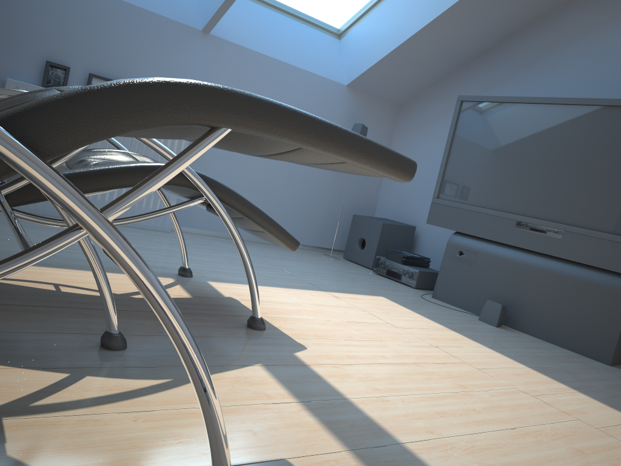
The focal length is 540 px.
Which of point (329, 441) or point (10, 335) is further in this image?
point (10, 335)

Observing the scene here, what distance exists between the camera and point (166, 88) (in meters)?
0.78

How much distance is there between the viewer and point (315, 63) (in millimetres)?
4608

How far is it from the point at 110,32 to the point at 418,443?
3344 millimetres

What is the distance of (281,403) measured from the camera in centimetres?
144

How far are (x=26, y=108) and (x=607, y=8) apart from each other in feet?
13.2

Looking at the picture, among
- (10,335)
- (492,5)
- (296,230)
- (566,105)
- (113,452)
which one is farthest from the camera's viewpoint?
(296,230)

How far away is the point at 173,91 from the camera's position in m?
0.79

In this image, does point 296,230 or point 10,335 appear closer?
point 10,335

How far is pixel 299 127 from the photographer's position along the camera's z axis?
936mm

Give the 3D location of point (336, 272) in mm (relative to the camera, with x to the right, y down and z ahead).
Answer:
(193, 291, 3934)

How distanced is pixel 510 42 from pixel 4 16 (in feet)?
11.7

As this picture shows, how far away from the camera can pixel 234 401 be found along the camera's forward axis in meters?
1.39

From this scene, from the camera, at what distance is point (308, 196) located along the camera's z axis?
478cm

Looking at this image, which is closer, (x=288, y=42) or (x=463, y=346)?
(x=463, y=346)

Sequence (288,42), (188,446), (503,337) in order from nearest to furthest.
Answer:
(188,446)
(503,337)
(288,42)

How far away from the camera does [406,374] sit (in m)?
1.94

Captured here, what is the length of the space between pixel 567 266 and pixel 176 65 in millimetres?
2946

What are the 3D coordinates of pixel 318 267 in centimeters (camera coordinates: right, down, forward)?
(6, 25, 400)

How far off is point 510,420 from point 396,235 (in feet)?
9.63

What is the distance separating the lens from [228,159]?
4.28 m

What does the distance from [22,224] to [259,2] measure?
2.61 metres

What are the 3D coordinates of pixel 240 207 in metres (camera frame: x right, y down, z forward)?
(-0.26, -0.10, 2.00)
